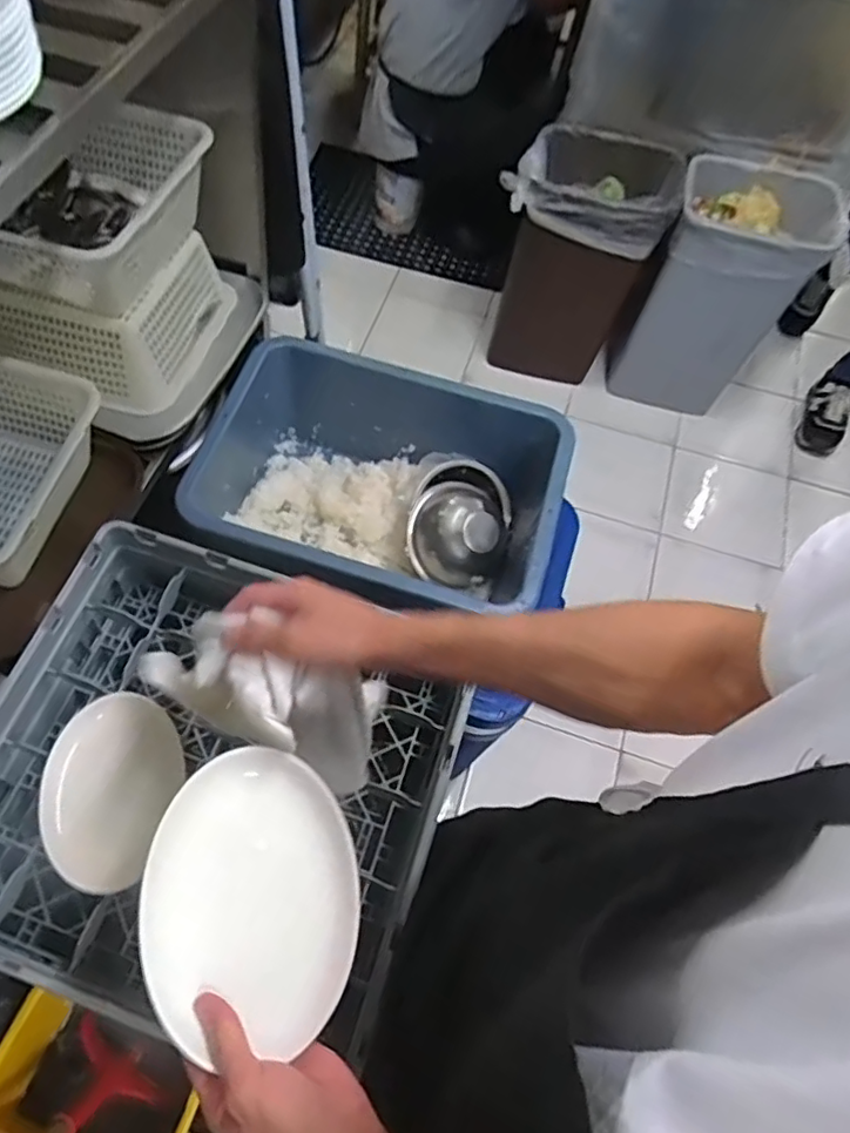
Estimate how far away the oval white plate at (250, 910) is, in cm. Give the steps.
Endpoints: (260, 746), (260, 1060)
Real size: about 21.6 cm
Size in pixels = 1060 - 746 = 314 px
Focal length: about 680 px
Depth = focal length * real size / size in pixels = 680 * 21.6 / 314 = 46.8 cm
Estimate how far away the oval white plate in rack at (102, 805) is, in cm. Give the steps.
Endpoints: (153, 700), (69, 886)
Real size: about 21.5 cm
Size in pixels = sqrt((153 - 69)^2 + (886 - 700)^2) = 204 px
Depth = focal length * real size / size in pixels = 680 * 21.5 / 204 = 71.7 cm
